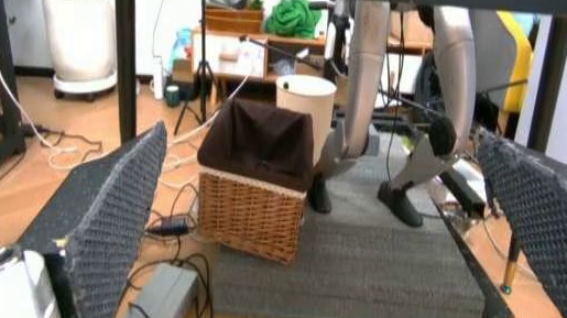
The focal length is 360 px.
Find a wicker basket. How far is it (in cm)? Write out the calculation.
Pixel: (252, 216)
Edges: (199, 203), (299, 229)
Apparent size = √((299 - 199)² + (229 - 203)²) = 103 px
Actual size ≈ 28.7 cm
Distance from the camera = focal length · actual size / apparent size = 360 · 28.7 / 103 = 100.3 cm
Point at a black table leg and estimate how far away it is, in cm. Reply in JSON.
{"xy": [124, 108], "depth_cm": 98.0}
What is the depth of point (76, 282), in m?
0.069
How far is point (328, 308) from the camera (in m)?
1.004
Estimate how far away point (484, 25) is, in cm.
205.5
